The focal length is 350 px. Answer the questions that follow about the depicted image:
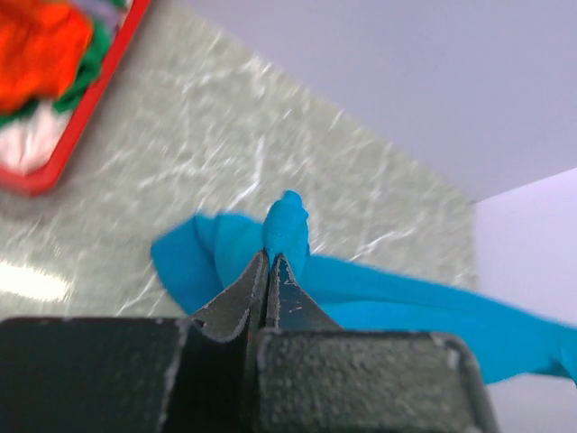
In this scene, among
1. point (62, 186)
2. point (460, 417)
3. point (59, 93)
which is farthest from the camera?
point (62, 186)

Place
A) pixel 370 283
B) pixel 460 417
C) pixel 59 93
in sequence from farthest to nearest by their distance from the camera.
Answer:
pixel 59 93 → pixel 370 283 → pixel 460 417

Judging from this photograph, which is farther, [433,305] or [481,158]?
[481,158]

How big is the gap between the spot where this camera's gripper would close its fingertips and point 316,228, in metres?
0.46

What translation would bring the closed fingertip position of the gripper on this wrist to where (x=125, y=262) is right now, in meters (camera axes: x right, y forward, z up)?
(-0.184, 0.265, -0.033)

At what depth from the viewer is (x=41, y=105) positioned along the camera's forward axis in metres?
0.39

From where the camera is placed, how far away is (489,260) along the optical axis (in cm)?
88.1

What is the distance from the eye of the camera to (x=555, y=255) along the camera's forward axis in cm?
76.4

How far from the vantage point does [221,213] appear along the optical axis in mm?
505

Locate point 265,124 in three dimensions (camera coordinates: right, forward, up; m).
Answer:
(-0.037, 0.609, 0.162)

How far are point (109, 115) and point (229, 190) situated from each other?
0.19 m

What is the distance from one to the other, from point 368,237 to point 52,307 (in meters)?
0.51

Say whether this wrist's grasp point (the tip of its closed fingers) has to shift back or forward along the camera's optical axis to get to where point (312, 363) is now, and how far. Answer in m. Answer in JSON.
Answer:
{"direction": "back", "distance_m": 0.118}

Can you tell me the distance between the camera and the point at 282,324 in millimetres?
77

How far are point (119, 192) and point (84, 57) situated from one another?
154 millimetres

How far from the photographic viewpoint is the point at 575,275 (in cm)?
72.0

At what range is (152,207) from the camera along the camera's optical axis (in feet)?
1.49

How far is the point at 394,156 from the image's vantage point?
0.81m

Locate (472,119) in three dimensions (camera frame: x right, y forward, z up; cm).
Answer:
(38.2, 71.9, 20.4)

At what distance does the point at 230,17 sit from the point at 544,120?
634mm

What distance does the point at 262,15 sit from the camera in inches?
23.09

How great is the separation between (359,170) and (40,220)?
54.7 centimetres

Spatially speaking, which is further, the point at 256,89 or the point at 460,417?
the point at 256,89

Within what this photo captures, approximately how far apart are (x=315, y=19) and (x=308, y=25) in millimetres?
17

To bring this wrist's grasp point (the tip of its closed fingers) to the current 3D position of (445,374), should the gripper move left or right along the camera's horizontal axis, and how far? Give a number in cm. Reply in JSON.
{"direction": "right", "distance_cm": 2.0}

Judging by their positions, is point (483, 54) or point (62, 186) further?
point (483, 54)

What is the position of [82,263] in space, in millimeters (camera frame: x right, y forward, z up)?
(-227, 388, -50)
